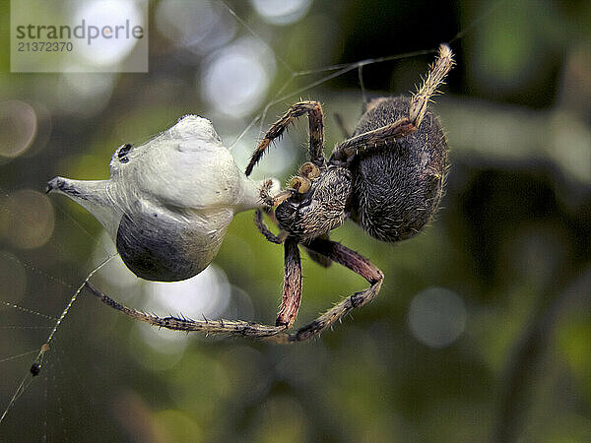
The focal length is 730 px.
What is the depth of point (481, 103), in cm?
9.3
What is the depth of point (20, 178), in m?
0.080
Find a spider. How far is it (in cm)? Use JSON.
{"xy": [341, 192], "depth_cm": 6.4}
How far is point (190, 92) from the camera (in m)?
0.090
